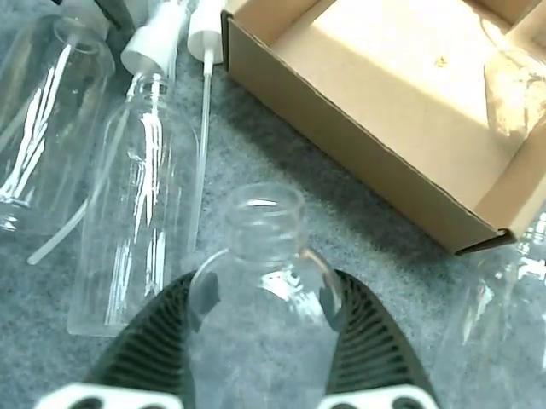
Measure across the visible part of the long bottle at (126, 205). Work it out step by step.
Real span ≈ 4.4 cm
Endpoints: (88, 199), (189, 216)
Apparent span = sqrt((189 - 88)^2 + (216 - 199)^2) = 102 px
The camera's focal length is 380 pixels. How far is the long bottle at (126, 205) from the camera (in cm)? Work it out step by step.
Distance from the camera = focal length * real span / apparent span = 380 * 4.4 / 102 = 16.4 cm
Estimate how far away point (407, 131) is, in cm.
20.4
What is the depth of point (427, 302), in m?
0.178
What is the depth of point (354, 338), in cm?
9.5
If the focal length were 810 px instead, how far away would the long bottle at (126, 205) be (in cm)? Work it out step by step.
Distance from the camera = focal length * real span / apparent span = 810 * 4.4 / 102 = 34.9 cm
